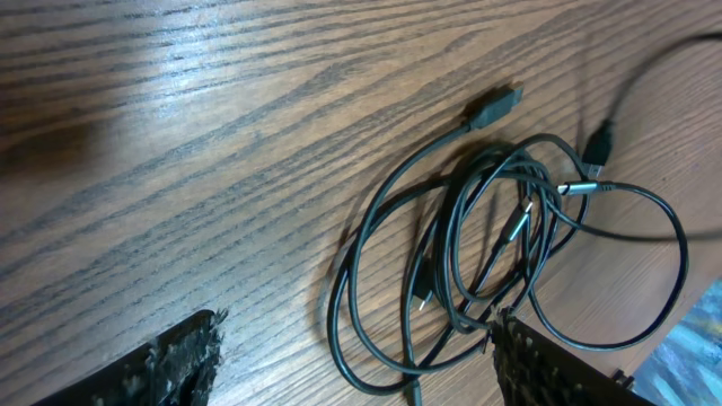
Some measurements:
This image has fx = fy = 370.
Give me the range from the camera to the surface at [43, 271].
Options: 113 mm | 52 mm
113 mm
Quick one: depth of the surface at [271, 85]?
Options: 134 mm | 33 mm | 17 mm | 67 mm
134 mm
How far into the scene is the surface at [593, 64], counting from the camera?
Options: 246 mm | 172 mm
246 mm
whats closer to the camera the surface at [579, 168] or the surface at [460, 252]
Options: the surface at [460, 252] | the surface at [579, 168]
the surface at [460, 252]
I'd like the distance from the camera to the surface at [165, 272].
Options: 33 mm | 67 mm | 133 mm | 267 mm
133 mm
